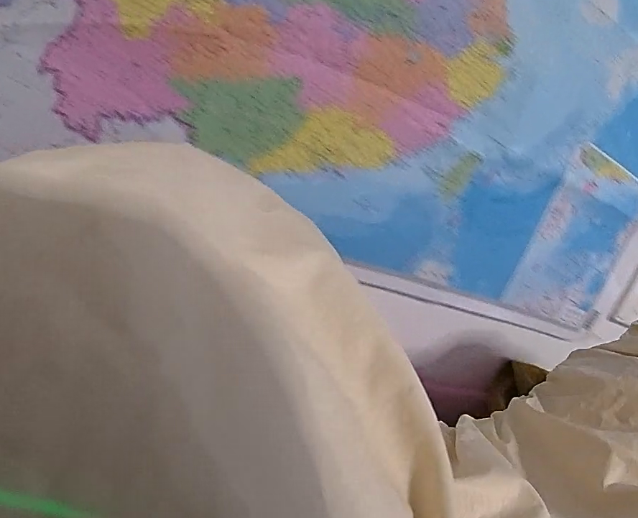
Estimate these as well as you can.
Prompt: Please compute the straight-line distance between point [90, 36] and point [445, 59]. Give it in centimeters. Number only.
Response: 30.0

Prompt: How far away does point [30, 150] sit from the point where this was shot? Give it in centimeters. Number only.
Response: 31.3

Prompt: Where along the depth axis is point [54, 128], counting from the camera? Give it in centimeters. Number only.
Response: 31.3

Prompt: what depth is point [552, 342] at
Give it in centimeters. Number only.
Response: 47.9

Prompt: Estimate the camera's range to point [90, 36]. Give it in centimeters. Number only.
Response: 29.8

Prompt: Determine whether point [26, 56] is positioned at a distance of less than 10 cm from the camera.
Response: No.

